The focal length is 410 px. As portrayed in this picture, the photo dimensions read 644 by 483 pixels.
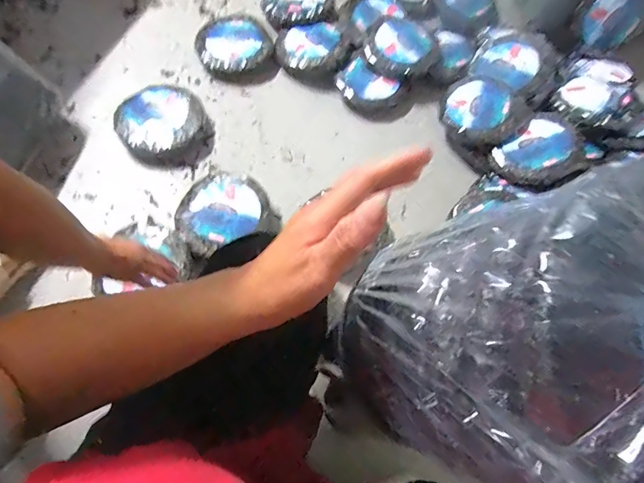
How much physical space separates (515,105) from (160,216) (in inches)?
36.05

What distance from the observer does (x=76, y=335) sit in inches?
12.16

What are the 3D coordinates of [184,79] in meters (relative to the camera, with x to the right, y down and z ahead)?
(-0.380, -0.448, 1.139)

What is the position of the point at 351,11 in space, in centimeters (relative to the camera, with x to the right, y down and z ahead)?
(8.6, -68.0, 121.4)

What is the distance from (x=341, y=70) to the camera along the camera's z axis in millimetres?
1140

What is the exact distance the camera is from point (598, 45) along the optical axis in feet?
3.885

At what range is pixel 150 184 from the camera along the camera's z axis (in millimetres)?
1007

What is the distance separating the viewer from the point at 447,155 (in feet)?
3.810

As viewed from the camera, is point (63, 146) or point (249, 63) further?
point (249, 63)

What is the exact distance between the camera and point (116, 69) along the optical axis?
3.781ft

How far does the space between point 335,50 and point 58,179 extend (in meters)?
0.793

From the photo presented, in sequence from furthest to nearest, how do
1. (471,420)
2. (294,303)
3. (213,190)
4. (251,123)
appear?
(251,123)
(213,190)
(294,303)
(471,420)

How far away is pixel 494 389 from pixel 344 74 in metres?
1.068

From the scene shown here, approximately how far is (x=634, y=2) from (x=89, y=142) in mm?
1480

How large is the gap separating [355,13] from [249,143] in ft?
1.696

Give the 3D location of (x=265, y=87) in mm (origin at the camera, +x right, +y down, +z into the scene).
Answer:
(-157, -425, 1138)

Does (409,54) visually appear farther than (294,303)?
Yes

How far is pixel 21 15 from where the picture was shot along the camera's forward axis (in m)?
1.243

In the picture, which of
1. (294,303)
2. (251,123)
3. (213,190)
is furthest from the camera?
(251,123)

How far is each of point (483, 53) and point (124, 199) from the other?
1032mm

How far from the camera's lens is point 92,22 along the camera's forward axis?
131.8 centimetres

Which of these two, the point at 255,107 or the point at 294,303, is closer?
the point at 294,303

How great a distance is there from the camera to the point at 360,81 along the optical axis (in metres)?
1.126
